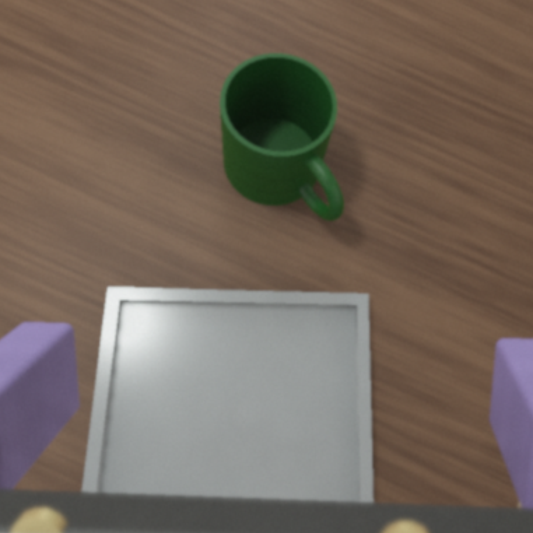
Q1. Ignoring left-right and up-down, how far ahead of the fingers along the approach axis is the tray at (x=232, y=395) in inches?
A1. about 10 inches

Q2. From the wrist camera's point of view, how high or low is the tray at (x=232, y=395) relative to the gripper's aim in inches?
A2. 6 inches down

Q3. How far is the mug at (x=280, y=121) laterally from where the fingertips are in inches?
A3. 2 inches to the left

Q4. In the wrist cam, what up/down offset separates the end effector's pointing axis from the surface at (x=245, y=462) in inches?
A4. 7 inches down

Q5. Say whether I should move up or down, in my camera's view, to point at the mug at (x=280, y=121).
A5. up

